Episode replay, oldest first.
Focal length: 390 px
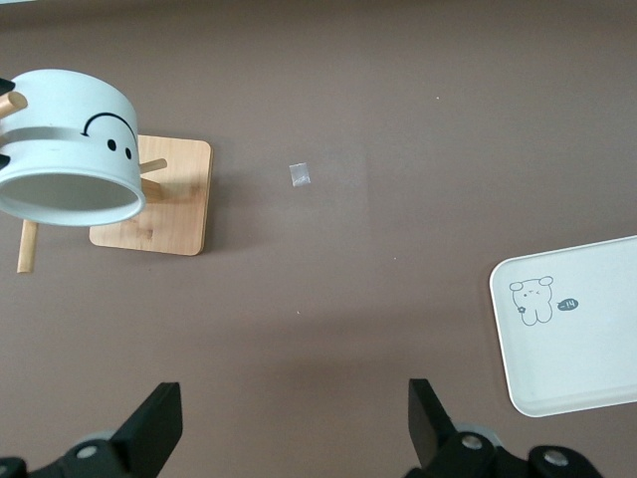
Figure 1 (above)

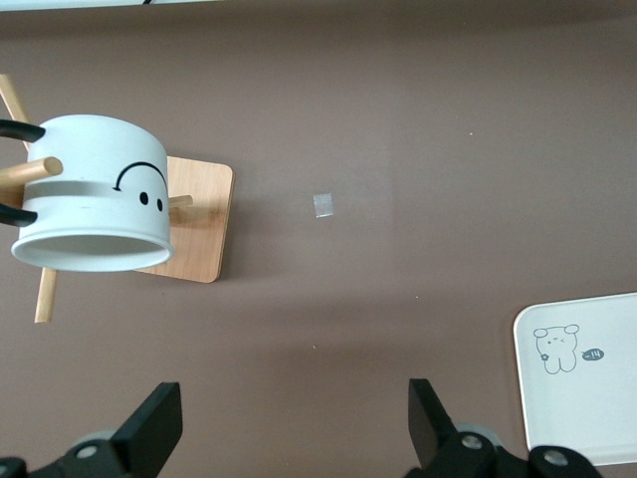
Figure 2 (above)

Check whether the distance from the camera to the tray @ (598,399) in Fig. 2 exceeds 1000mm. no
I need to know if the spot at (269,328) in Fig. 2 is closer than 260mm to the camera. no
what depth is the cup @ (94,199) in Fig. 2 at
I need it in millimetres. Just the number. 232
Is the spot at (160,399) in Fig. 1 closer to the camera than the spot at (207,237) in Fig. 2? yes
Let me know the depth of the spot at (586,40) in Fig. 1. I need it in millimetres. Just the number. 520
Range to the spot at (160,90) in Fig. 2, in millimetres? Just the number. 526
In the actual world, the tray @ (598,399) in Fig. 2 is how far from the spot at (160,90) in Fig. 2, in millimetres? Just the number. 719
